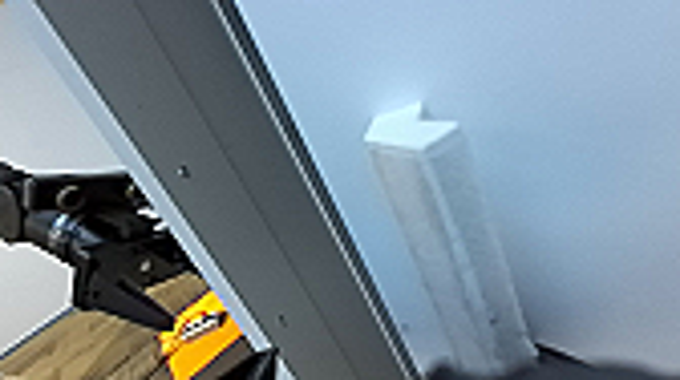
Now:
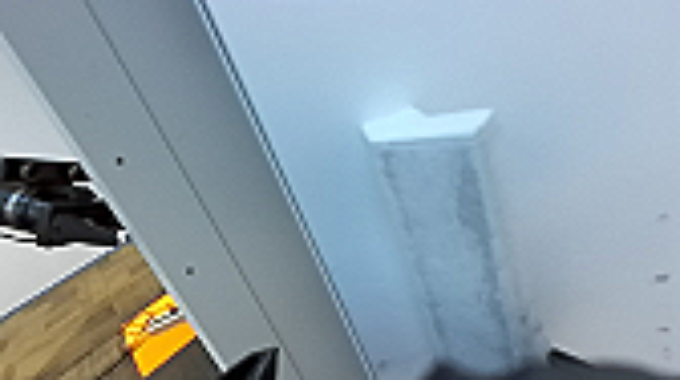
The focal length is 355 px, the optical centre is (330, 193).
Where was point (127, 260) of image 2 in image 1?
hidden
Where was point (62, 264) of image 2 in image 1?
hidden
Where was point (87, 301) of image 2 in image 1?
hidden
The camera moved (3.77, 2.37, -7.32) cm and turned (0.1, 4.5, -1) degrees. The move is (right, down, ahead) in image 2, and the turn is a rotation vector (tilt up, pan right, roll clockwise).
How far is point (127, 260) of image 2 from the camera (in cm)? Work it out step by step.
Match in image 1: hidden, so can't triangulate
Depth by eye: about 288.3 cm
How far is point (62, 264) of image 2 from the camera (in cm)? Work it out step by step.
Match in image 1: hidden, so can't triangulate
Depth by eye: about 184.2 cm
